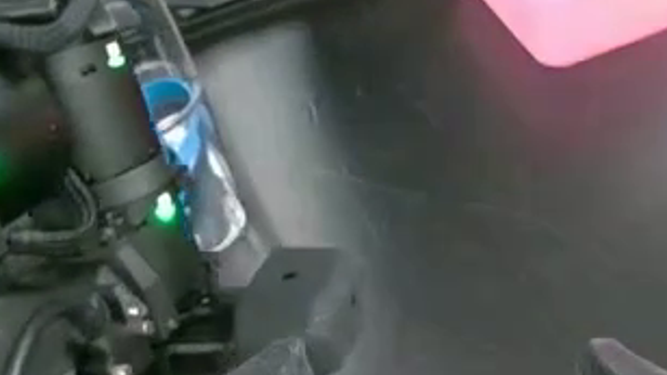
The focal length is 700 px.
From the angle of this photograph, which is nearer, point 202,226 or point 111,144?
point 111,144

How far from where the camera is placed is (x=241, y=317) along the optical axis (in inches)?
10.56

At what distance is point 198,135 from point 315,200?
0.103 meters

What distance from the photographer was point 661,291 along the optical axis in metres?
0.342

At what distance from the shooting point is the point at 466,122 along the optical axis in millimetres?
463

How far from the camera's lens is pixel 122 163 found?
0.253 m

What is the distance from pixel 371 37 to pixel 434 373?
0.977 feet

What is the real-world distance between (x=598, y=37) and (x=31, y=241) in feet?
1.230

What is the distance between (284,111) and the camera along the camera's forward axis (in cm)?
51.6

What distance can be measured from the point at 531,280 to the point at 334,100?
20.9cm

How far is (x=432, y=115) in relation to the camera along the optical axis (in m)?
0.475

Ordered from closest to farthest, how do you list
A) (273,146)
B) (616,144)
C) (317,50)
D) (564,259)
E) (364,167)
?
(564,259) < (616,144) < (364,167) < (273,146) < (317,50)

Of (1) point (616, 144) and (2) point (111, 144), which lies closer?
(2) point (111, 144)

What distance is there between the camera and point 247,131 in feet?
1.675

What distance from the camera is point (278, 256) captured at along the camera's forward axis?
29.3 centimetres

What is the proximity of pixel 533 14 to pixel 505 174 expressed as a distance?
0.366 feet

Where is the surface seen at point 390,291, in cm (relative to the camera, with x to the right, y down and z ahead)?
(3.2, 5.7, 38.3)

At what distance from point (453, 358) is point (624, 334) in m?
0.085

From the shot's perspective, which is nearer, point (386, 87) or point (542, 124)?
point (542, 124)

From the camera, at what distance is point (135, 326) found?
251 mm

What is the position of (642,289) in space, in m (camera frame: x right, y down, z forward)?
(0.158, 0.052, 0.346)

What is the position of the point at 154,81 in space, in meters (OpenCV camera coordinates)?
(-0.131, -0.077, 0.544)

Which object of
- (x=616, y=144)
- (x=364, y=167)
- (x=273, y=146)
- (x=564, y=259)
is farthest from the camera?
(x=273, y=146)
